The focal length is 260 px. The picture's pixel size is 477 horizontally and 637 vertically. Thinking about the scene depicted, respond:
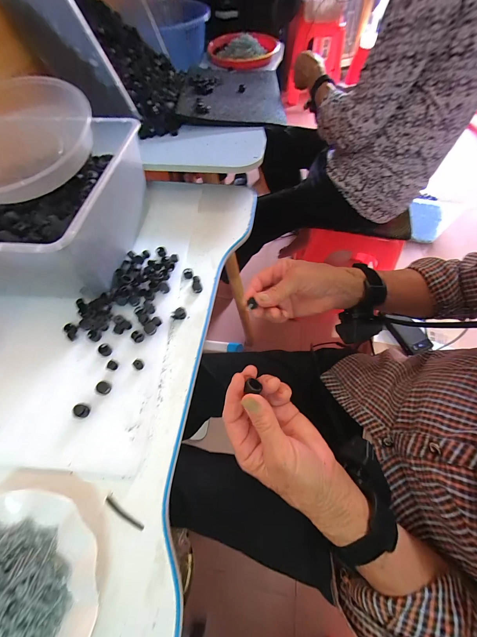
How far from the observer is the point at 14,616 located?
234 millimetres

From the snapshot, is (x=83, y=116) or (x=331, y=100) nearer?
(x=83, y=116)

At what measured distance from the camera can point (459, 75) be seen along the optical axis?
42.4 cm

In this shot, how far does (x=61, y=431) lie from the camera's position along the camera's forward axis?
1.071 ft

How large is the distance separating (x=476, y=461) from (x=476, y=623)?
12.6 centimetres

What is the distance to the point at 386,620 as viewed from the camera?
0.755 ft

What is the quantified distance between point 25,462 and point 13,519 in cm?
5.4

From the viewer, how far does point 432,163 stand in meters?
0.541

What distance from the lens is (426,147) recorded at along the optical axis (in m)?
0.504

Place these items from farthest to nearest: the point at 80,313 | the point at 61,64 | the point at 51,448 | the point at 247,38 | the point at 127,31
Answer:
the point at 247,38
the point at 127,31
the point at 61,64
the point at 80,313
the point at 51,448

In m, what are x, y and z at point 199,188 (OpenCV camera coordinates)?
(-0.084, -0.295, 0.571)

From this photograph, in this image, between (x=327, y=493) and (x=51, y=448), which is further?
(x=51, y=448)

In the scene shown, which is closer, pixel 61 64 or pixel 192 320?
pixel 192 320

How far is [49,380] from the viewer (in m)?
0.357

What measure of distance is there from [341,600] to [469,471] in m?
0.187

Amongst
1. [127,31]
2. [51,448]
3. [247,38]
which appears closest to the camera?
[51,448]

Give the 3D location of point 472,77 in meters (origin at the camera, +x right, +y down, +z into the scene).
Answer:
(0.415, -0.427, 0.423)

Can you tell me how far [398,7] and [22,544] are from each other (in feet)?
2.890

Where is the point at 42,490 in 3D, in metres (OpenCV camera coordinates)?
(-0.214, 0.189, 0.296)

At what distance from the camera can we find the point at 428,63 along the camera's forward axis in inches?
16.87

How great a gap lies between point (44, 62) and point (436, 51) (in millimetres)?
746

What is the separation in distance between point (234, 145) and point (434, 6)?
37.3 centimetres

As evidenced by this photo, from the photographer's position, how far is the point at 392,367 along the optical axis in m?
0.372
